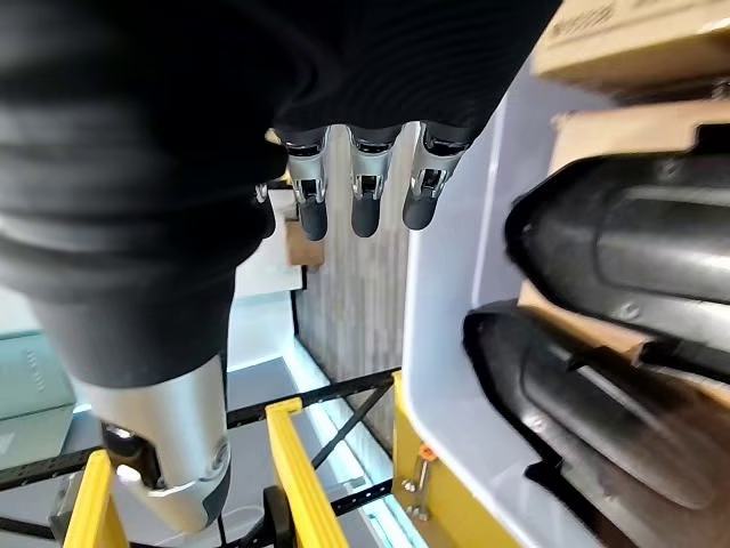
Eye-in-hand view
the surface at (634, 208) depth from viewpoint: 24.3cm
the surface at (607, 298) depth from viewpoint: 26.6cm
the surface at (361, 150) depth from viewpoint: 13.9cm
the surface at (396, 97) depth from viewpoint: 7.5cm
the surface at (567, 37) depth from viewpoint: 24.2cm
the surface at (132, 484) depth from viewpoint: 8.4cm
